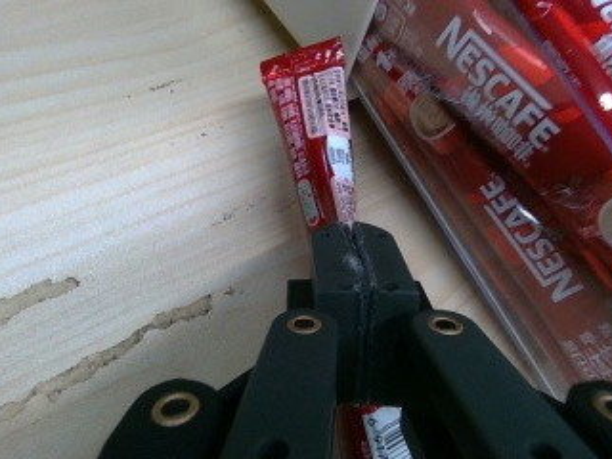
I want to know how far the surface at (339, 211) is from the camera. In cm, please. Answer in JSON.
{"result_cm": 10.3}
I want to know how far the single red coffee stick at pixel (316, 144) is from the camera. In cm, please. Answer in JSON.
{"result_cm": 10.2}
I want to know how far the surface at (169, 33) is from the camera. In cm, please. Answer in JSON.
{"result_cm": 16.6}
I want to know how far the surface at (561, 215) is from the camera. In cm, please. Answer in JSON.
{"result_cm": 10.2}
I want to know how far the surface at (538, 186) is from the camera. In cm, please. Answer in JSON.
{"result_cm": 10.2}
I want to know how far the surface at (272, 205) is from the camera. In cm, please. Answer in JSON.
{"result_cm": 14.1}
